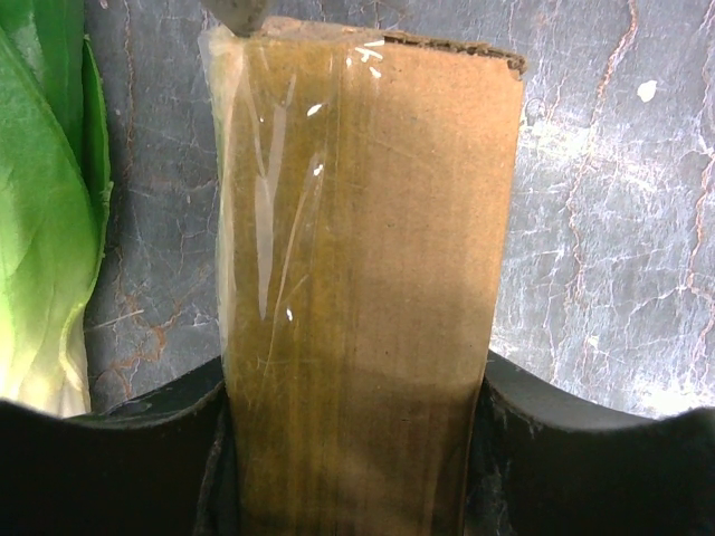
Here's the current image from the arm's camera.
dist the spot at column 192, row 374 to the spot at column 564, row 94 (millimeters) = 155
the spot at column 53, row 236/the spot at column 264, row 462 farther from lens = spot at column 53, row 236
depth of the spot at column 192, row 374 (millimeters) = 95
the spot at column 564, row 94 depth value (millimeters) = 160
the spot at column 307, row 478 camera distance (millimeters) = 87
